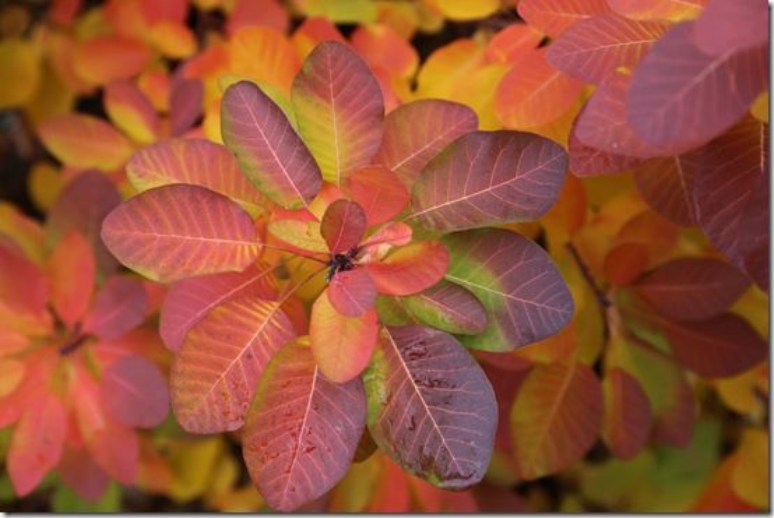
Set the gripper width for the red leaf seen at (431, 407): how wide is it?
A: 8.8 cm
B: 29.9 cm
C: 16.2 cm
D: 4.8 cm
D
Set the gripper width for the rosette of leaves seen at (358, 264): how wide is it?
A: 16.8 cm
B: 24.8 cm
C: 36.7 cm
A
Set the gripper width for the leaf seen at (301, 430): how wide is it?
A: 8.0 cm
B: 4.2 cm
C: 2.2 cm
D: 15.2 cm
B
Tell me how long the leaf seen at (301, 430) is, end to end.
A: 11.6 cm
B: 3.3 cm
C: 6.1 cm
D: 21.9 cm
C
